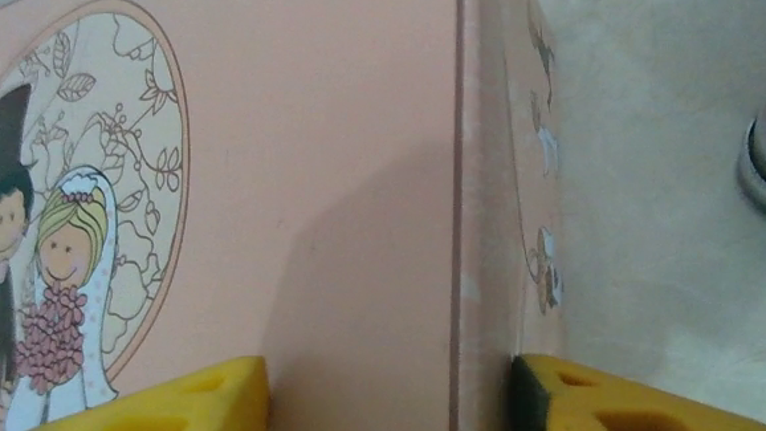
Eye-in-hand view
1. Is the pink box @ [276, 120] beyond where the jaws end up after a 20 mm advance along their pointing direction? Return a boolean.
true
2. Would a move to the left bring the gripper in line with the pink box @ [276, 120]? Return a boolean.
true
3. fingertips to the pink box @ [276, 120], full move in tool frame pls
24 mm to the left, 37 mm up, 36 mm forward
